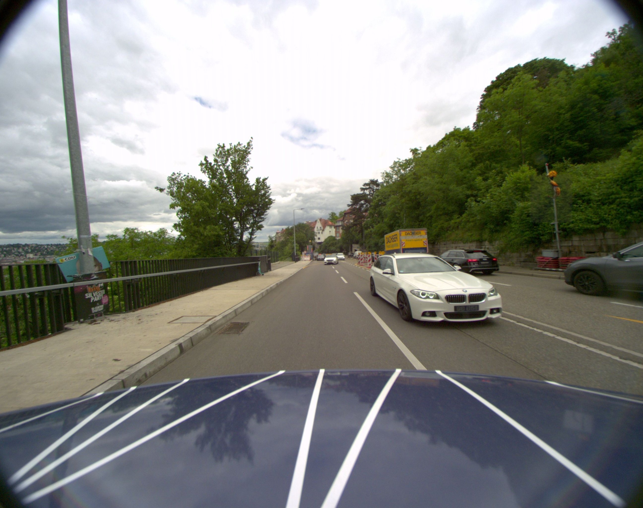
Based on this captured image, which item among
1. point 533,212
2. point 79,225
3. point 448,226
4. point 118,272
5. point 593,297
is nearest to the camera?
point 79,225

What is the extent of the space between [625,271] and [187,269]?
505 inches

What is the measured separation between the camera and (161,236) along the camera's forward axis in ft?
95.5

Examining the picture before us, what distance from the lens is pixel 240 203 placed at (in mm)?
13999

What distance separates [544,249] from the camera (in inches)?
481

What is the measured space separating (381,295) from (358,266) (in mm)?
18308

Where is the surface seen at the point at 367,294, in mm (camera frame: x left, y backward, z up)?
(-1737, -8708, -1476)

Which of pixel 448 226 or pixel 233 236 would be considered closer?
pixel 233 236

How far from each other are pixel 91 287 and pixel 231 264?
7.39m

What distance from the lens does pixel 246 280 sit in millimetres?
14276

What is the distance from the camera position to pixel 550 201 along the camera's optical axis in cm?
1085

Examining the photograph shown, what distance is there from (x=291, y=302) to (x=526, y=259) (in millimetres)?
14201

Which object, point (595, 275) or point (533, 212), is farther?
point (533, 212)

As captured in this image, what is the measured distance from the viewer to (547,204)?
10.9 m

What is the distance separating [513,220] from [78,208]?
61.3 feet

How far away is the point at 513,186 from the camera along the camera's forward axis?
14621 mm

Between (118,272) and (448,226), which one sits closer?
(118,272)

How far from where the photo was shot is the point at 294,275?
17.6 meters

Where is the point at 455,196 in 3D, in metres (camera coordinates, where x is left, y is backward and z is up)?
(-12.28, -20.85, 5.54)

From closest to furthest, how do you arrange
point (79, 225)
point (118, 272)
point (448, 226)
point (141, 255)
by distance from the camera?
point (79, 225)
point (118, 272)
point (448, 226)
point (141, 255)

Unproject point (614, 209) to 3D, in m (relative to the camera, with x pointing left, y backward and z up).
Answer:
(-11.22, -8.68, 1.79)

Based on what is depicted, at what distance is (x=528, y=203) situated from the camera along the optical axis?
1259cm

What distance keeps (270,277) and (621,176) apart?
17.5 metres
